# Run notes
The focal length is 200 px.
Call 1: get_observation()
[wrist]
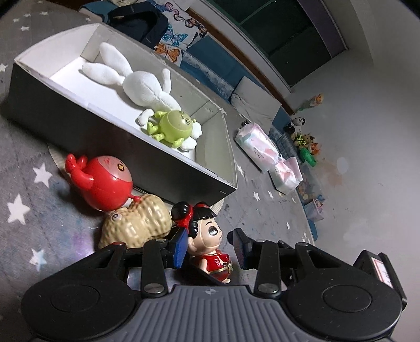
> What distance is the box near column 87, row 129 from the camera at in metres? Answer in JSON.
{"estimate_m": 0.137}
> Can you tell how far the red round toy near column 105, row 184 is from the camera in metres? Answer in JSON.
{"estimate_m": 0.134}
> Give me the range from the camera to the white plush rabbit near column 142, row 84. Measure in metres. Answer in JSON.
{"estimate_m": 0.240}
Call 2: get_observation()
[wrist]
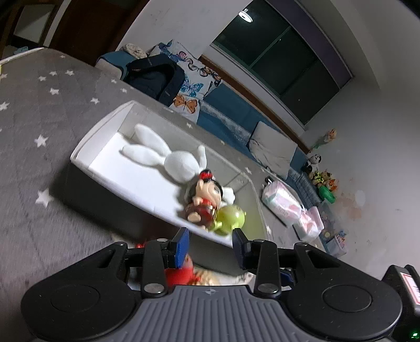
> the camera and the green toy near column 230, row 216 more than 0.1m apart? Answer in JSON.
{"estimate": true}
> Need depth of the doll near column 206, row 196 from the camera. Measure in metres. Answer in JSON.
{"estimate_m": 0.293}
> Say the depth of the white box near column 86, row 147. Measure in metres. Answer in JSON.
{"estimate_m": 0.177}
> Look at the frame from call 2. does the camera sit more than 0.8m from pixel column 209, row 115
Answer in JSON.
{"estimate": true}
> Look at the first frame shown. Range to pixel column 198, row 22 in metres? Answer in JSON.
{"estimate_m": 1.215}
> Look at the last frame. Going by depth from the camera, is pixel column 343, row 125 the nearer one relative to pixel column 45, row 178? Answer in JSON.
{"estimate": false}
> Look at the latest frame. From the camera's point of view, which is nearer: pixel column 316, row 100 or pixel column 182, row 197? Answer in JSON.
{"estimate": "pixel column 182, row 197"}
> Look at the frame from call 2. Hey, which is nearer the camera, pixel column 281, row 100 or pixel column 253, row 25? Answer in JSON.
{"estimate": "pixel column 253, row 25"}
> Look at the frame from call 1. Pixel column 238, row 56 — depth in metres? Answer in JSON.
{"estimate_m": 1.920}
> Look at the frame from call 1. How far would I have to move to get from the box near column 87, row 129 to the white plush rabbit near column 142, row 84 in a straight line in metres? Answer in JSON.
{"estimate_m": 0.141}
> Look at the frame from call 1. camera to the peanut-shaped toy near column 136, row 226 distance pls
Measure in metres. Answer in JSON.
{"estimate_m": 0.146}
